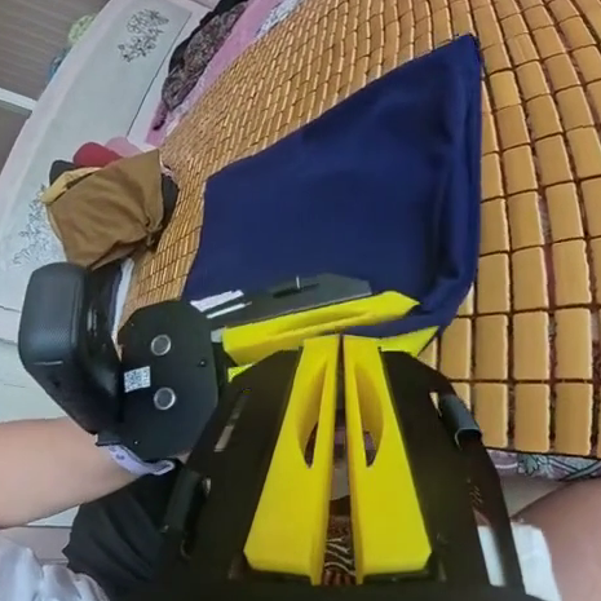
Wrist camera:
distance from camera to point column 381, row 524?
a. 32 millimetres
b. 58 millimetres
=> b
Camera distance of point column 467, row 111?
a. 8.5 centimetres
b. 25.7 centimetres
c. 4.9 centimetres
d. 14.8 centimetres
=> b
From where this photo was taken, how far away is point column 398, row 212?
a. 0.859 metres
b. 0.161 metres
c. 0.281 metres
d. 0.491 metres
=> c
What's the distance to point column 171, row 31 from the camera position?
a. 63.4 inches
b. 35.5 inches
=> a
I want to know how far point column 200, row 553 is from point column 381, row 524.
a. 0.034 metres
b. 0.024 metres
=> a
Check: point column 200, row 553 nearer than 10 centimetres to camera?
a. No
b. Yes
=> b
